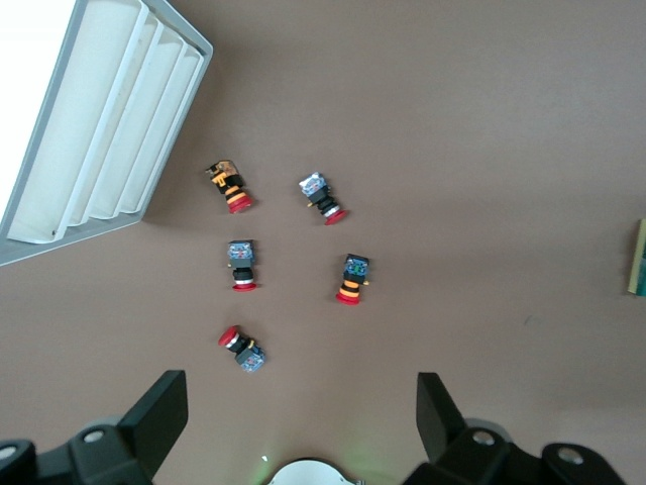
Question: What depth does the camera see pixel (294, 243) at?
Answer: 62.7 cm

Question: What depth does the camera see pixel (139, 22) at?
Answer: 37.2 cm

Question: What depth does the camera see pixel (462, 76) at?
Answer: 57.1 cm

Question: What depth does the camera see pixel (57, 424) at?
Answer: 70.1 cm

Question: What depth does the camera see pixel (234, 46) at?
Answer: 56.5 cm

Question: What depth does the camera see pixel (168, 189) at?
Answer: 61.0 cm

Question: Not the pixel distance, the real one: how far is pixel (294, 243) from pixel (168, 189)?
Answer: 21.4 cm

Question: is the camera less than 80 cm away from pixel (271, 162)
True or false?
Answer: True

